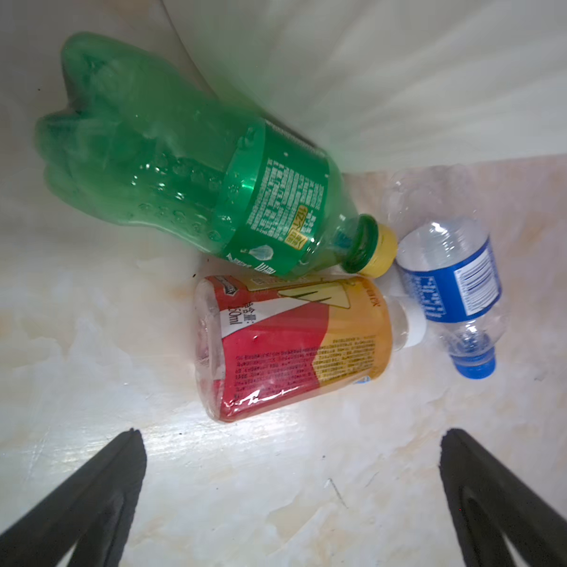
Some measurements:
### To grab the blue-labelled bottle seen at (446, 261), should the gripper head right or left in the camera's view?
right

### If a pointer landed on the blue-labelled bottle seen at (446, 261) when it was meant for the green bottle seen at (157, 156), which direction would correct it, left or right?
left

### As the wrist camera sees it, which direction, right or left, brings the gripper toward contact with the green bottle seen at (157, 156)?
left

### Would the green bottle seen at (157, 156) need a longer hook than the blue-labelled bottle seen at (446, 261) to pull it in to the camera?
no

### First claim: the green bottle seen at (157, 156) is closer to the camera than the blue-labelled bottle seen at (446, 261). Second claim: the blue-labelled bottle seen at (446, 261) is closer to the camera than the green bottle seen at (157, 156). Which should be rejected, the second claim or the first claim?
the second claim

